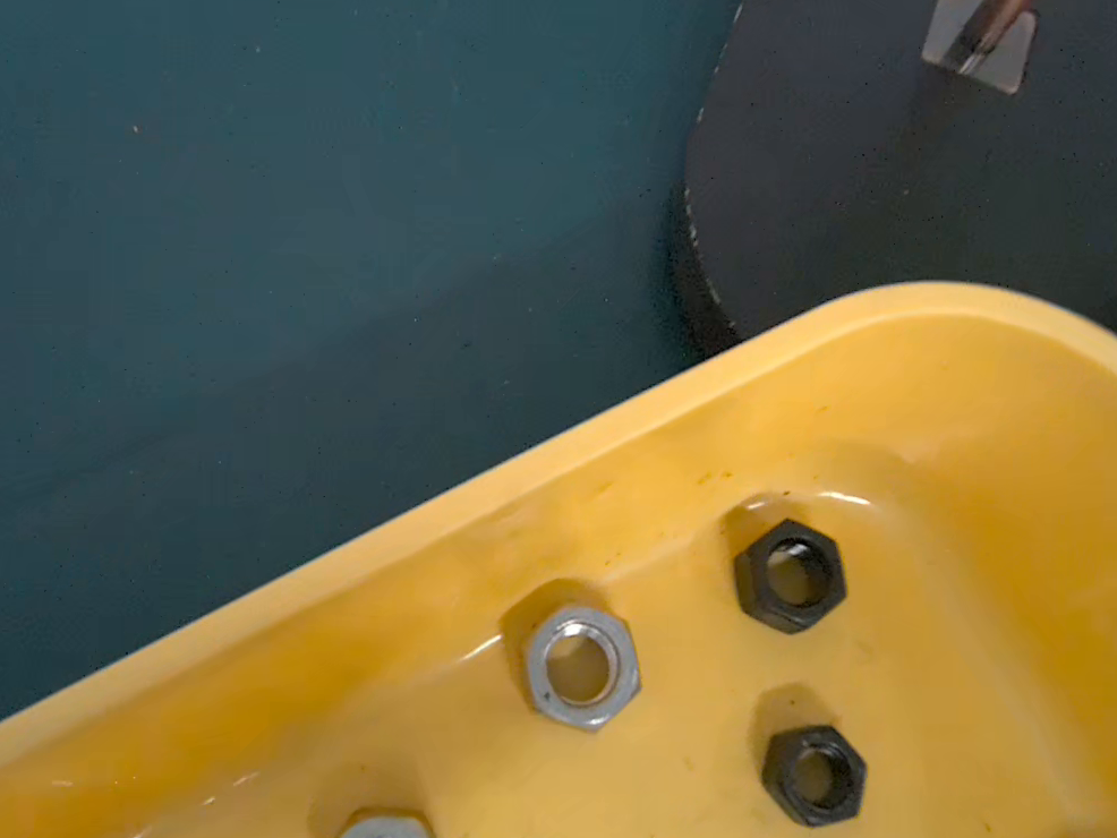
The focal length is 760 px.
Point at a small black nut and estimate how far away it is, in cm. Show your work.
Position in the image: (813, 767)
Edges: (762, 775), (866, 775)
Apparent size = 866 - 762 = 104 px
Physical size ≈ 2.1 cm
Depth = focal length × physical size / apparent size = 760 × 2.1 / 104 = 15.3 cm
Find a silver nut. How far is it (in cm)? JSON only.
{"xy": [587, 686], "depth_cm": 16.6}
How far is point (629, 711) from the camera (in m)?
0.166
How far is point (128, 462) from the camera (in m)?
0.176
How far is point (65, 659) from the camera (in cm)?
16.6
